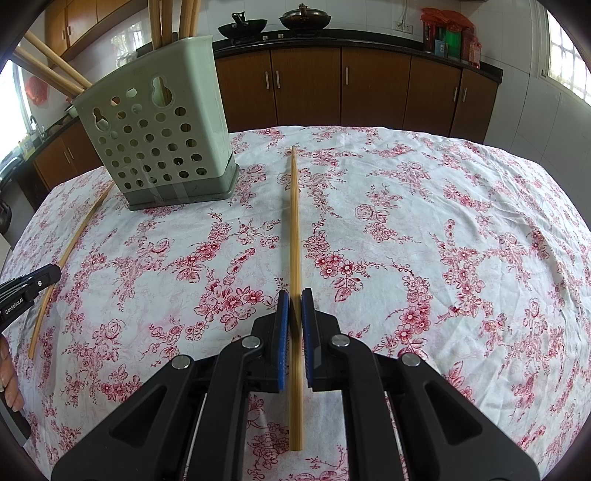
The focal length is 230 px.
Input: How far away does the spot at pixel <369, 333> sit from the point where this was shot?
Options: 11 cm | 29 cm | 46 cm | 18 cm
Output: 11 cm
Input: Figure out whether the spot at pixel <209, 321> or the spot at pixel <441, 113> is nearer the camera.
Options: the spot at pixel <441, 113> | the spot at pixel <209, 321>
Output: the spot at pixel <209, 321>
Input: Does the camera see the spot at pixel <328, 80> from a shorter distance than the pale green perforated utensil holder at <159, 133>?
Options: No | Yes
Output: No
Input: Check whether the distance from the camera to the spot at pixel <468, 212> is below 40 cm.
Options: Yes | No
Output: Yes
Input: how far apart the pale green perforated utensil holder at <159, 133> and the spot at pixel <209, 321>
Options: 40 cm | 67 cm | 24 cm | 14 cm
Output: 14 cm
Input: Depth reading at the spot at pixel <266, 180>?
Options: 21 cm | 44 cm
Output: 21 cm
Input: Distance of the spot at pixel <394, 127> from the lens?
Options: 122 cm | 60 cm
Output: 122 cm
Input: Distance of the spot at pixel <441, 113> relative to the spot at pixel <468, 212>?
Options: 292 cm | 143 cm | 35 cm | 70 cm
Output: 143 cm
